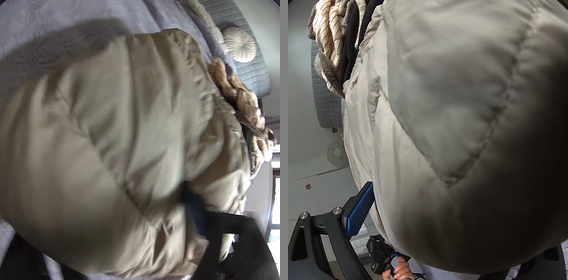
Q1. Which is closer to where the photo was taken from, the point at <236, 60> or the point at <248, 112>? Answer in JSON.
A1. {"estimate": "point at <248, 112>"}

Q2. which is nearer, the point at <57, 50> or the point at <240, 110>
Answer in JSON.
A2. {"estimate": "point at <57, 50>"}

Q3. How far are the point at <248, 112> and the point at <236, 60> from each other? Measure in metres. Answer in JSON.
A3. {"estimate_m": 1.113}

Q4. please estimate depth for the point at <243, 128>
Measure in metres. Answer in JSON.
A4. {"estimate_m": 0.351}

